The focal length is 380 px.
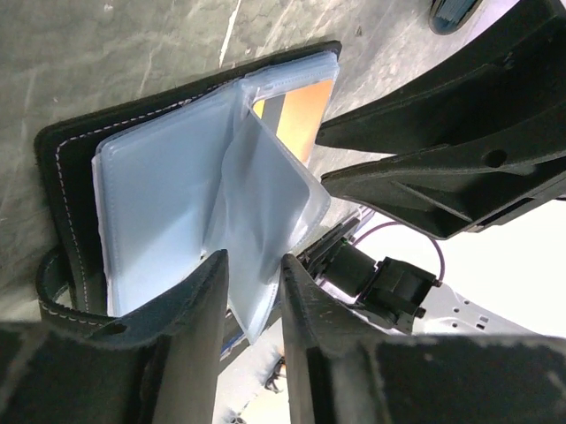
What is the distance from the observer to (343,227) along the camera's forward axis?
564mm

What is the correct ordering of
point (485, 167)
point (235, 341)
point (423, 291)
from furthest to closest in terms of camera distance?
1. point (423, 291)
2. point (235, 341)
3. point (485, 167)

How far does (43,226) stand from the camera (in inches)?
4.31

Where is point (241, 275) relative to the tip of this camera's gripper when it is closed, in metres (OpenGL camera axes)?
(-0.005, -0.007, -0.004)

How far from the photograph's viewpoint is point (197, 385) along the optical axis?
0.087m

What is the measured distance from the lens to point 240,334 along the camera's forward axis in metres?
0.384

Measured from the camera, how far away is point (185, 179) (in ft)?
0.453

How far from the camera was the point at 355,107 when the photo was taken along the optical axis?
30.1 cm

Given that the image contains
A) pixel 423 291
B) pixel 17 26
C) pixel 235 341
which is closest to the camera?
pixel 17 26

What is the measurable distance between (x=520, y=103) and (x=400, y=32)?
138mm

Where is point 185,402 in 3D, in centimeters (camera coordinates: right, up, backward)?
(-2.0, -3.8, -7.5)

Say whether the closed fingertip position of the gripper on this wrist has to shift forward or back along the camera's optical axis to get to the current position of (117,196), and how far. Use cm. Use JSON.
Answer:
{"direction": "back", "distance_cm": 3.5}

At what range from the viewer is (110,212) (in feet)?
0.378

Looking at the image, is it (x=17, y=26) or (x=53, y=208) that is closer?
(x=17, y=26)

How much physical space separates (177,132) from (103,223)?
0.121 feet

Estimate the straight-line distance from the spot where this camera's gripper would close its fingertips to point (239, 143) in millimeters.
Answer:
46

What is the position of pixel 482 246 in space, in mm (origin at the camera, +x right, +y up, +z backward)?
(371, -64, -721)

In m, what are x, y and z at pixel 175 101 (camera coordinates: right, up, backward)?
(-0.035, 0.036, -0.122)

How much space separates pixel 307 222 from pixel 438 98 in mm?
112

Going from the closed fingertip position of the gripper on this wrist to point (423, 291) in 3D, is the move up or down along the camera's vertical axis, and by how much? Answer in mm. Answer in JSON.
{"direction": "down", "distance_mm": 81}

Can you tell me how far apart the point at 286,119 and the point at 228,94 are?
0.042 m

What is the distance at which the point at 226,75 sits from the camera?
0.461 ft

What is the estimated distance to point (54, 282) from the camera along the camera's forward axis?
0.120 metres

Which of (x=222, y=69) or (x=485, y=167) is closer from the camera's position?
(x=222, y=69)

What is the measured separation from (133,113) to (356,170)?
0.370 ft

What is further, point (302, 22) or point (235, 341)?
point (235, 341)

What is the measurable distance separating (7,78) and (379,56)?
25.6cm
